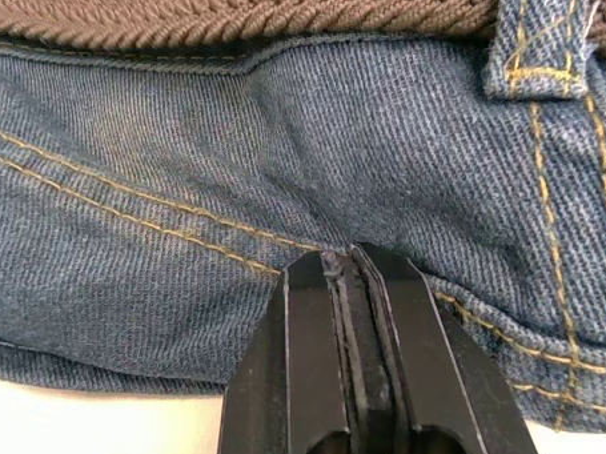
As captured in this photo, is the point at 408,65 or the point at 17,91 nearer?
the point at 408,65

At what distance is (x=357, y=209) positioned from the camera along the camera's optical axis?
0.294ft

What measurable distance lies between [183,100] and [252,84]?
1.7cm

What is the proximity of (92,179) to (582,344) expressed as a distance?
0.300ft

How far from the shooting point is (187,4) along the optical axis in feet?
0.33

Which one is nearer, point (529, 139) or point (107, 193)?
point (529, 139)

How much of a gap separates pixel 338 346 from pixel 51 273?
0.204ft

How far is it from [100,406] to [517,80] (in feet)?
0.33

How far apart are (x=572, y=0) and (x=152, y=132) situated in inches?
3.14

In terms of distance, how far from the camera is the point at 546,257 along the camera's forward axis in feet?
0.25

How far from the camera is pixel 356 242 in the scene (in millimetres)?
91

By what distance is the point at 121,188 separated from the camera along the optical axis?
0.10 metres

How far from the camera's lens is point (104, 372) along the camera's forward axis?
0.11 metres

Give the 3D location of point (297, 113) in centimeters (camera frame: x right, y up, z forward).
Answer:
(-0.1, 2.0, 9.3)

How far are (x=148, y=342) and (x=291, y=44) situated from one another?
0.06 metres

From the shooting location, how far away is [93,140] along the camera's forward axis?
0.11 metres

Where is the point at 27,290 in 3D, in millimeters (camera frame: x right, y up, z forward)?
(-53, -12, 99)

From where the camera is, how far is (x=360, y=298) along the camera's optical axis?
0.08 meters

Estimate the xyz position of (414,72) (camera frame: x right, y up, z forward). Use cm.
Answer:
(1.7, 2.4, 8.2)

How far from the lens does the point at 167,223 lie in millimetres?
101

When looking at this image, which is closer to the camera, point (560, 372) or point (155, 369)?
point (560, 372)
